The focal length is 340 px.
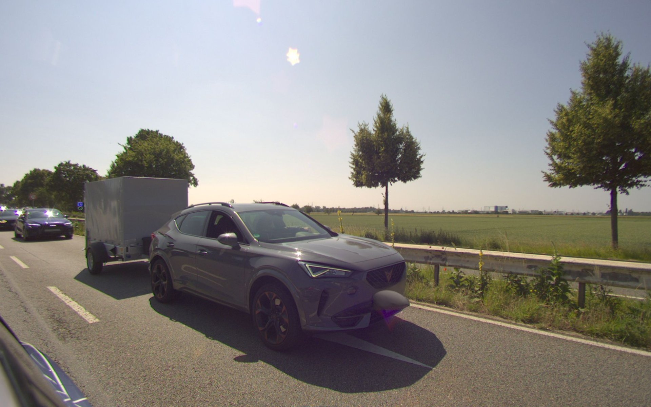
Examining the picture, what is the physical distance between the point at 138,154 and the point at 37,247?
106ft

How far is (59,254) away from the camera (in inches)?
429

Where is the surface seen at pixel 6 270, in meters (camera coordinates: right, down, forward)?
(-7.62, 1.61, 8.23)

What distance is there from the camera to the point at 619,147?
14.4 meters

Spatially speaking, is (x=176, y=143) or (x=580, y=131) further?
(x=176, y=143)

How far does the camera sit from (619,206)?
15530 millimetres

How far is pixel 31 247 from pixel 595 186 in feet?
78.7

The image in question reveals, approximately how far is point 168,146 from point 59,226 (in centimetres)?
3063

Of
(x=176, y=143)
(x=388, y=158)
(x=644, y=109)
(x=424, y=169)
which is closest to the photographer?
(x=644, y=109)

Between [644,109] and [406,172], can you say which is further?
[406,172]

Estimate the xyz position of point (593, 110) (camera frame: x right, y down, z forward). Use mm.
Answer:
(11734, -3823, 14542)

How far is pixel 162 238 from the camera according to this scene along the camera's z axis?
5.19 metres

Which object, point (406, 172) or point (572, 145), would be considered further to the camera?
point (406, 172)

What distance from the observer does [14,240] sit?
16.1m

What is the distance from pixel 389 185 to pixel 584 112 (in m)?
11.2

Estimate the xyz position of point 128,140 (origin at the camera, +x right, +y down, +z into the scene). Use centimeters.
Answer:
(-2645, -823, 4668)

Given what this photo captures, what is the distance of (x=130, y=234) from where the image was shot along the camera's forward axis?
740 centimetres

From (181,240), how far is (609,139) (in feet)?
57.9

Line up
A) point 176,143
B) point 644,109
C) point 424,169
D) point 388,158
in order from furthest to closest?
point 176,143
point 424,169
point 388,158
point 644,109

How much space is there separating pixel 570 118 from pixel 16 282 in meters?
20.4

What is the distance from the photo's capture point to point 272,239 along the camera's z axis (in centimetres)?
441

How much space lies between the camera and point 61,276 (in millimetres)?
7357

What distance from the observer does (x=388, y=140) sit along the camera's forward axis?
2223 centimetres
